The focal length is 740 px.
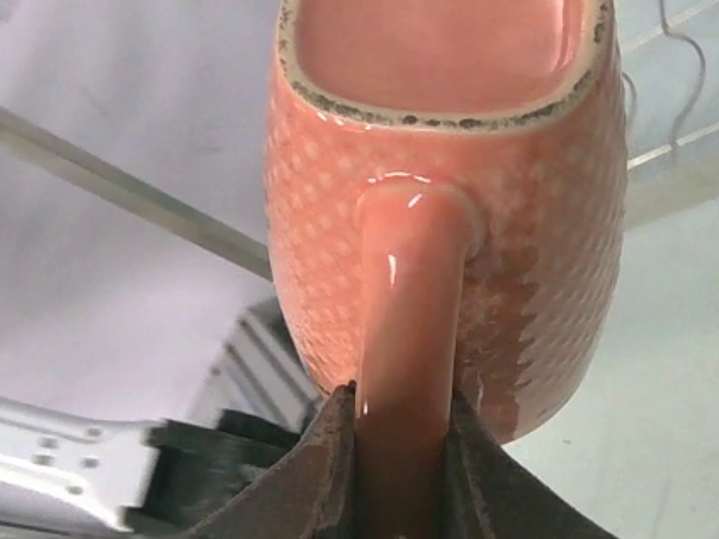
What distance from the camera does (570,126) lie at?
101mm

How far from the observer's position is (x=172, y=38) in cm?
65.2

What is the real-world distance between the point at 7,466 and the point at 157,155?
1.078ft

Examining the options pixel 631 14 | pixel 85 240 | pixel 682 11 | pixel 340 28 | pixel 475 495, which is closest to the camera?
pixel 475 495

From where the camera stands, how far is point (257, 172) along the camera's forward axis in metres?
0.721

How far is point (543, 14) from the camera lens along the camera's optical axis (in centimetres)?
10.9

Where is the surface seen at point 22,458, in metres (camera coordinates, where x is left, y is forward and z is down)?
(0.194, 0.429, 0.110)

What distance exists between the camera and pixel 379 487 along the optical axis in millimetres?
109

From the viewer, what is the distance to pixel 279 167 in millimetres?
118

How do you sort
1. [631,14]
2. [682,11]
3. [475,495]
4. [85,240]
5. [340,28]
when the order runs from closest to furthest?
1. [475,495]
2. [340,28]
3. [682,11]
4. [631,14]
5. [85,240]

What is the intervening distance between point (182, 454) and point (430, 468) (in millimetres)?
332

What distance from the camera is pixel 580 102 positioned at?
10.0cm

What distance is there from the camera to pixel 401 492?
0.109 meters

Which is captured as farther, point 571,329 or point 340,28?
point 571,329

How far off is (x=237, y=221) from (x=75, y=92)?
18.0 cm

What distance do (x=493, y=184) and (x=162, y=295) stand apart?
0.648 metres

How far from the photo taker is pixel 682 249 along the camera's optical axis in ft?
1.255

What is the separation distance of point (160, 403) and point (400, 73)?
0.698 m

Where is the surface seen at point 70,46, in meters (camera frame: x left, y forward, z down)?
(0.232, 0.620, -0.178)

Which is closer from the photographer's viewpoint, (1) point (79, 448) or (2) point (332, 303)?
(2) point (332, 303)

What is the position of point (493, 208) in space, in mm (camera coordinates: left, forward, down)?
(-20, 106, -9)

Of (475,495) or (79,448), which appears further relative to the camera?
(79,448)

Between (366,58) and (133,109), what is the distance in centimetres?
59.1
